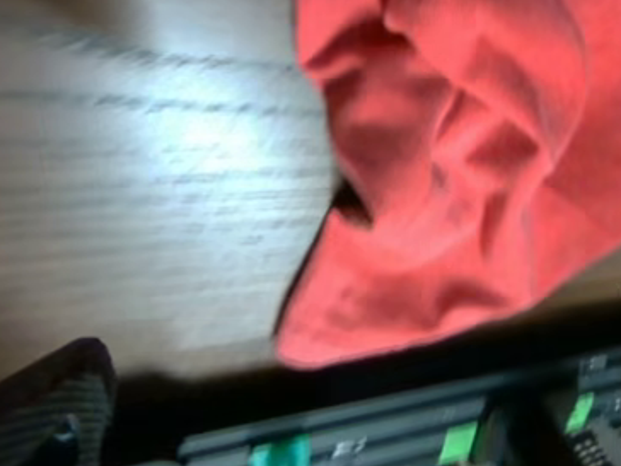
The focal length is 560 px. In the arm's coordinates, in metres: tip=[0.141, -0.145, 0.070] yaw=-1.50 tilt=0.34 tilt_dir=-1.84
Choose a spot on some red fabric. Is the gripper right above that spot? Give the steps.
Red fabric: pixel (568, 12)
Going straight down, the gripper lands at: (278, 135)
Gap right in the picture ≈ 0.086 m
Gap up in the picture ≈ 0.032 m
Picture right, in the arm's axes = (cos(yaw), sin(yaw)) = (cos(-1.50), sin(-1.50)) = (0.071, -0.997)
Picture up, in the arm's axes = (-sin(yaw), cos(yaw)) = (0.997, 0.071)
Move = gap right · picture right + gap up · picture up = 0.086 · (0.071, -0.997) + 0.032 · (0.997, 0.071) = (0.038, -0.083) m
Target = tip + move = (0.141, -0.145) + (0.038, -0.083) = (0.179, -0.228) m
Distance to move = √(0.038² + (-0.083)²) = 0.091 m
Lined up (within 0.02 m)? 0.091 ≥ 0.02, so no
